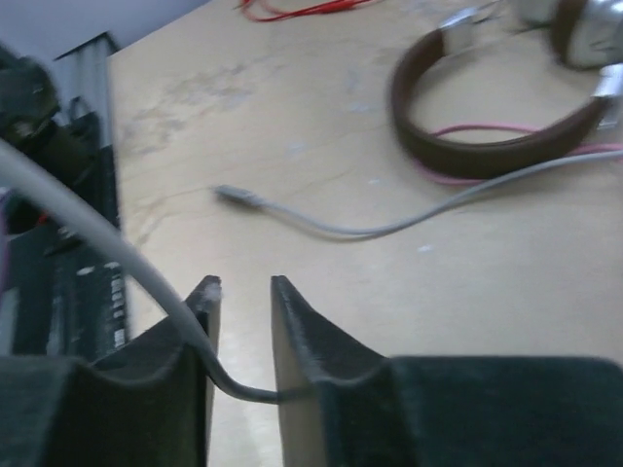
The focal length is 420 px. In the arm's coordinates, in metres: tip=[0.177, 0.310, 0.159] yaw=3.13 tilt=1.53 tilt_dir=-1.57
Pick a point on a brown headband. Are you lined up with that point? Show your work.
Brown headband: at (458, 160)
Where the gripper would land, going straight down: (335, 395)
Error right in the image ≈ 0.109 m
Error up in the image ≈ 0.138 m
Image right, in the arm's axes = (cos(yaw), sin(yaw)) = (cos(3.13), sin(3.13)) = (-1.000, 0.012)
Image up, in the arm's axes = (-sin(yaw), cos(yaw)) = (-0.012, -1.000)
Move = error right × image right + error up × image up = 0.109 × (-1.000, 0.012) + 0.138 × (-0.012, -1.000) = (-0.111, -0.137) m
Goal = tip + move = (0.177, 0.310) + (-0.111, -0.137) = (0.066, 0.173) m
Length of the move = √((-0.111)² + (-0.137)²) = 0.176 m
Lined up (within 0.02 m)? 0.176 ≥ 0.02, so no
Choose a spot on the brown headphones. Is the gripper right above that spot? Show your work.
Brown headphones: at (586, 48)
Where the gripper would land, going straight down: (335, 395)
Error right in the image ≈ 0.212 m
Error up in the image ≈ 0.202 m
Image right, in the arm's axes = (cos(yaw), sin(yaw)) = (cos(3.13), sin(3.13)) = (-1.000, 0.012)
Image up, in the arm's axes = (-sin(yaw), cos(yaw)) = (-0.012, -1.000)
Move = error right × image right + error up × image up = 0.212 × (-1.000, 0.012) + 0.202 × (-0.012, -1.000) = (-0.214, -0.199) m
Goal = tip + move = (0.177, 0.310) + (-0.214, -0.199) = (-0.037, 0.111) m
Length of the move = √((-0.214)² + (-0.199)²) = 0.292 m
Lined up (within 0.02 m)? 0.292 ≥ 0.02, so no
